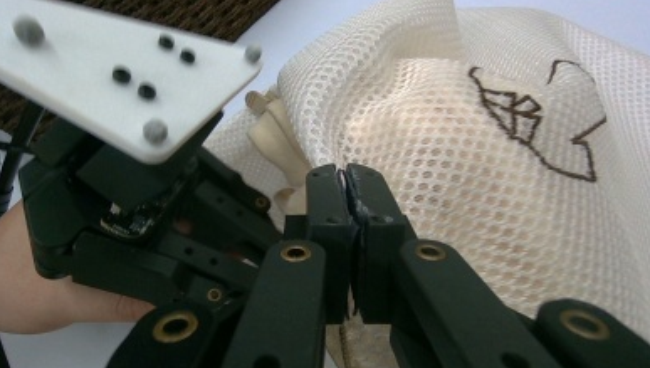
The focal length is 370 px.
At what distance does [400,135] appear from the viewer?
0.450ft

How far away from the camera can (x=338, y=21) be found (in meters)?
0.355

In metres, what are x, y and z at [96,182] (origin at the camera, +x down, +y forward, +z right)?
(-0.001, 0.111, -0.071)

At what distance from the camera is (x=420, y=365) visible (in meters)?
0.066

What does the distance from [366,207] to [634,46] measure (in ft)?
0.894

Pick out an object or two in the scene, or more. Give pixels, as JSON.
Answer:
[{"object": "white mesh bag", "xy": [503, 152]}]

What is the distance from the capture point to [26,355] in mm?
251

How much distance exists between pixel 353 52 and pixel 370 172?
0.071 metres

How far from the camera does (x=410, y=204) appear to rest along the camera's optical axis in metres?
0.128

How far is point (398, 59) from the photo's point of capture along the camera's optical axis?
0.549ft

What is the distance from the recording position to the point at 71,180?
4.95 inches

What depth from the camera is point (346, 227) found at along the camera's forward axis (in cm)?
7.9

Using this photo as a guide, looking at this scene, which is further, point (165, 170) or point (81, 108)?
point (165, 170)

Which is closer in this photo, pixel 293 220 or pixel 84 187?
pixel 293 220

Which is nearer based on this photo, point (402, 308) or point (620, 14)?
point (402, 308)

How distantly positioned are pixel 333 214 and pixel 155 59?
6.5cm

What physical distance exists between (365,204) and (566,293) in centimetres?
7.7

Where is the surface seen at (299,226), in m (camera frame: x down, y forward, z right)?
(0.010, 0.091, -0.006)
